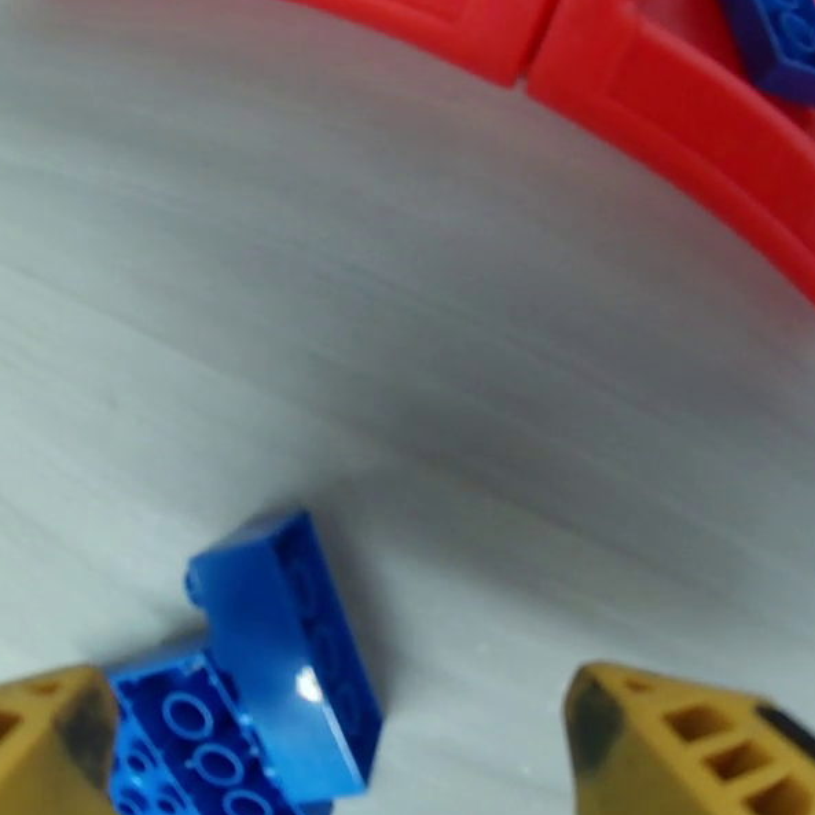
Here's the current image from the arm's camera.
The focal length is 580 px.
1. In the image from the wrist camera, what shift lines the gripper up on the red tray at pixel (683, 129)?
Options: left: 2.4 inches / up: 3.8 inches | right: 2.4 inches / down: 3.8 inches | left: 2.4 inches / down: 3.8 inches | right: 2.4 inches / up: 3.8 inches
right: 2.4 inches / up: 3.8 inches
2. Along the gripper's pointing direction, how far is the fingertip plane from the blue brick?
Options: 2.4 inches | 0.7 inches | 1.3 inches | 4.4 inches
0.7 inches
3. Is the blue brick leftwards compared to the claw?
Options: No | Yes
Yes
4. I need the approach-axis distance from the fingertips to the red tray.
Options: 1.6 inches | 3.0 inches
1.6 inches
